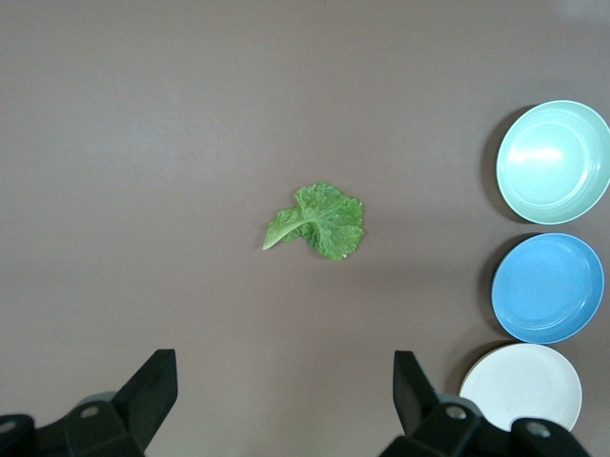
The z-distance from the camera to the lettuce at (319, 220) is 59.6 cm.
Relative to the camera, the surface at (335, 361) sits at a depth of 65.6 cm.
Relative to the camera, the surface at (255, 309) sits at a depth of 63.4 cm.
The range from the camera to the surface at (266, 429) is 67.2 cm.
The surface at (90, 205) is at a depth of 59.3 cm.
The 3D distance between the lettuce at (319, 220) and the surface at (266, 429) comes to 40.0 cm.
